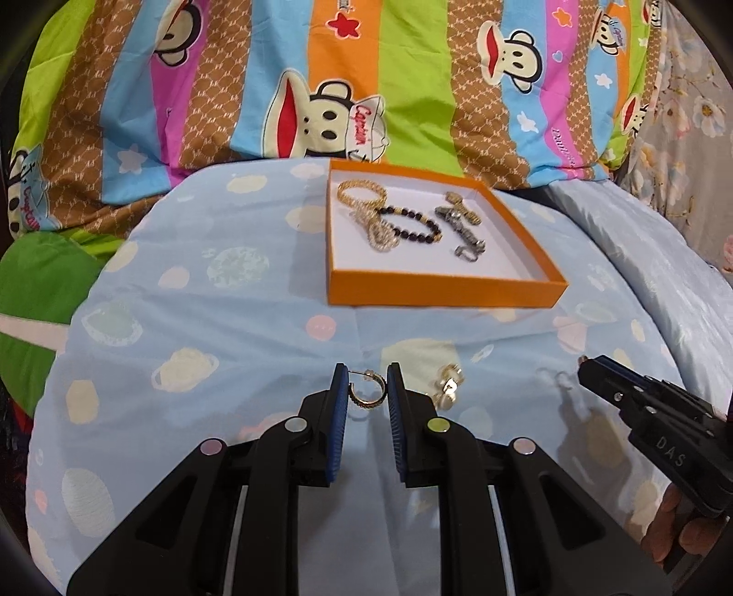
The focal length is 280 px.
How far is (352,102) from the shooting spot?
408 mm

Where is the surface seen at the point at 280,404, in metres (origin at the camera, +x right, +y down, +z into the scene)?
(-0.047, 0.058, 0.142)

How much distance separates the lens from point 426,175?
336mm

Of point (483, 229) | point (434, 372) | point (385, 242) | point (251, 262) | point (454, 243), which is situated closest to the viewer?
point (434, 372)

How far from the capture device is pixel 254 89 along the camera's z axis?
361mm

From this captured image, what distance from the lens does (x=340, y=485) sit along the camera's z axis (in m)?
0.12

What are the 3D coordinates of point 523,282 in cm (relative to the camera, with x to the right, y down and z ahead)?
(12.3, -1.2, 19.6)

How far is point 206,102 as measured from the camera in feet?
1.20

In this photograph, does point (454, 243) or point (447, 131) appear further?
point (447, 131)

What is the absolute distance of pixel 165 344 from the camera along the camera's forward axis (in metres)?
0.15

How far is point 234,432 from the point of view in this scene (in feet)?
0.41

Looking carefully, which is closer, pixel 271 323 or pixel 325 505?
pixel 325 505

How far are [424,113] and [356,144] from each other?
0.15 m

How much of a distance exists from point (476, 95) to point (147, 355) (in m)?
0.65

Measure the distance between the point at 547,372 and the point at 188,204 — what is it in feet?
1.27

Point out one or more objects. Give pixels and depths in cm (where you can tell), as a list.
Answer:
- small gold hoop earring [365, 397]
- striped cartoon-monkey blanket [275, 69]: 33.7 cm
- pale blue planet-print bedsheet [193, 294]: 18.2 cm
- orange tray [440, 289]: 19.1 cm
- dark beaded bracelet [412, 225]
- gold bracelet [360, 191]

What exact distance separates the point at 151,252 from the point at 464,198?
0.38 meters

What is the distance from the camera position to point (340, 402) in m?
0.09
